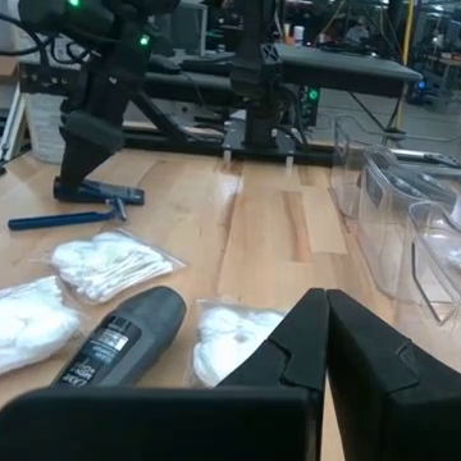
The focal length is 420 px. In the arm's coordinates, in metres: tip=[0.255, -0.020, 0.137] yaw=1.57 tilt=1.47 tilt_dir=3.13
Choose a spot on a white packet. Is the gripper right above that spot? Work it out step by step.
White packet: at (104, 264)
Going straight down, the gripper lands: below the image
Error right in the image ~ -0.158 m
Error up in the image ~ 0.217 m
Image right, in the arm's axes = (cos(yaw), sin(yaw)) = (cos(1.57), sin(1.57)) = (0.001, 1.000)
Image up, in the arm's axes = (-sin(yaw), cos(yaw)) = (-1.000, 0.001)
Move = error right * image right + error up * image up = -0.158 * (0.001, 1.000) + 0.217 * (-1.000, 0.001) = (-0.217, -0.158) m
Target = tip + move = (0.255, -0.020) + (-0.217, -0.158) = (0.038, -0.178) m
Distance to move = sqrt((-0.217)**2 + (-0.158)**2) = 0.268 m
Lined up (within 0.02 m)? 0.268 >= 0.02, so no
